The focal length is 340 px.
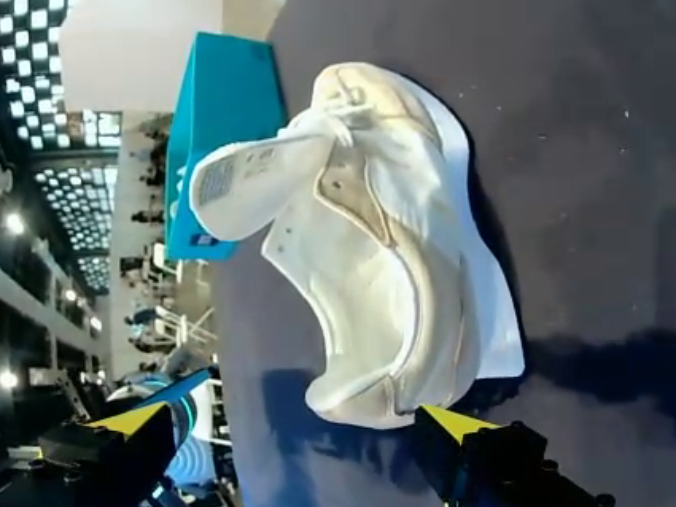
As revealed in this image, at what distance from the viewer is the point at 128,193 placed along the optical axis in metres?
6.31

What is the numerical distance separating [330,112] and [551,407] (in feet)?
0.74

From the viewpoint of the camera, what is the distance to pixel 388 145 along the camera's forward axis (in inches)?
7.57

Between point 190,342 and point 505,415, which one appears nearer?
point 505,415

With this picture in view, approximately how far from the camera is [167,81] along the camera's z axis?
490.2cm

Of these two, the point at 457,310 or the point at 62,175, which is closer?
the point at 457,310

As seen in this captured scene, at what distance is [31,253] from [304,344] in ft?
26.90

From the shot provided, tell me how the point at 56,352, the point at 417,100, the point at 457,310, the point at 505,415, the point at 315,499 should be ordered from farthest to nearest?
the point at 56,352 → the point at 315,499 → the point at 417,100 → the point at 505,415 → the point at 457,310

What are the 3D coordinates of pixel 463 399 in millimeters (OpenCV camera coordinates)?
(91, 99, 207)

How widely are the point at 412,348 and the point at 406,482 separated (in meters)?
0.19

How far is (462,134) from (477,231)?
0.219ft

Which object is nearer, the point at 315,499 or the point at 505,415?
the point at 505,415

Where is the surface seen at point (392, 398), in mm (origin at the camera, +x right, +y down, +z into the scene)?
(26, 64, 139)

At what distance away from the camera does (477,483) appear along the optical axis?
0.204ft

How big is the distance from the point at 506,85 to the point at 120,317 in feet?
24.29

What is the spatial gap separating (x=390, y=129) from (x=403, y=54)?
12.0 cm

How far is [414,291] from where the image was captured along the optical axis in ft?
0.49

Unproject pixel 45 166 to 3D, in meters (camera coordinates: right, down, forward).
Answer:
(-6.363, -2.208, 5.155)

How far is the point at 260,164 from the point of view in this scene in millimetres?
160

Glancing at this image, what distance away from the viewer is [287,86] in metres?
0.46

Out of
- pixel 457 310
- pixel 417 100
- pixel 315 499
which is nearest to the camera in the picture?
pixel 457 310

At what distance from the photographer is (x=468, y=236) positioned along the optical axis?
19.3 cm

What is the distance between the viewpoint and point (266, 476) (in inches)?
21.01
